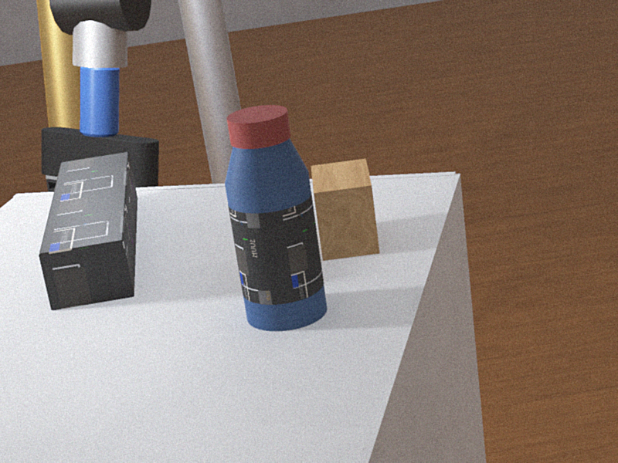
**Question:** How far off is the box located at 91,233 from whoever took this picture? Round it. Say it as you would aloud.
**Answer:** Sixty-eight centimetres.

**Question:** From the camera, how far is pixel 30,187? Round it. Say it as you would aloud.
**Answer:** Two hundred eighty-three centimetres.

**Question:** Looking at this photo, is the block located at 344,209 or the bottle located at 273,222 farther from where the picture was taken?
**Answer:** The block.

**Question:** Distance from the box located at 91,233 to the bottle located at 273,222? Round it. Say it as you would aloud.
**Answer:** Fourteen centimetres.

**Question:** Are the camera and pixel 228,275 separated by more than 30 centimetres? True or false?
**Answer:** True.

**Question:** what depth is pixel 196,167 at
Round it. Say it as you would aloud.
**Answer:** Two hundred eighty centimetres.

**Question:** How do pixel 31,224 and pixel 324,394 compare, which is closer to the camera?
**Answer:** Pixel 324,394.

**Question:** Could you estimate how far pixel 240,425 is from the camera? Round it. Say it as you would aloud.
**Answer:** Fifty-three centimetres.

